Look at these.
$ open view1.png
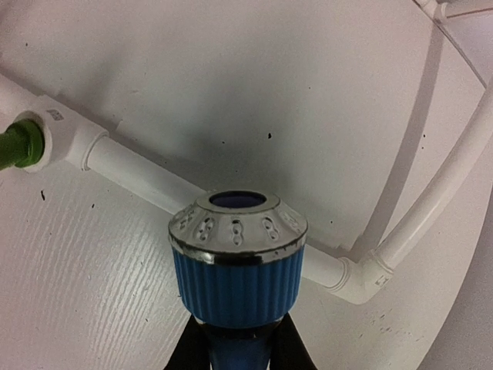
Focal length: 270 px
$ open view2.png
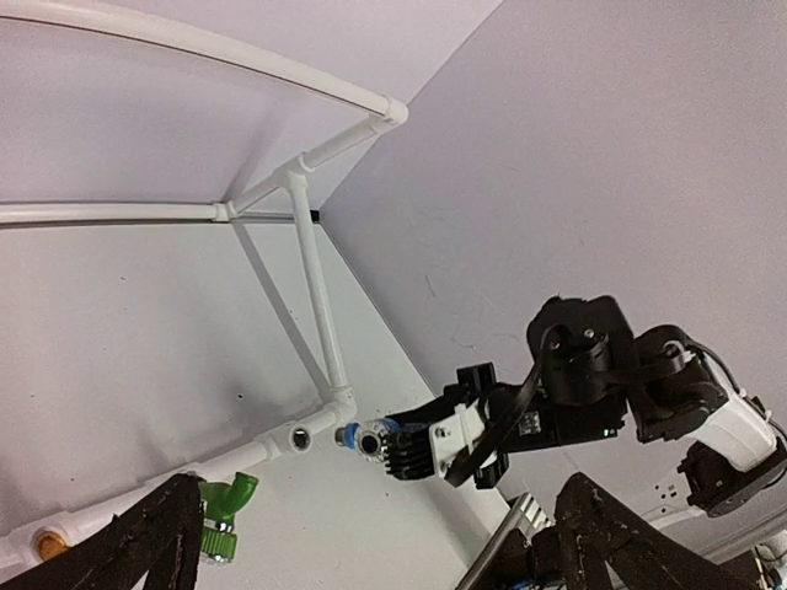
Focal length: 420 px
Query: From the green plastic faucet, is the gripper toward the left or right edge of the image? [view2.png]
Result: right
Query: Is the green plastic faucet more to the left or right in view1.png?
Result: left
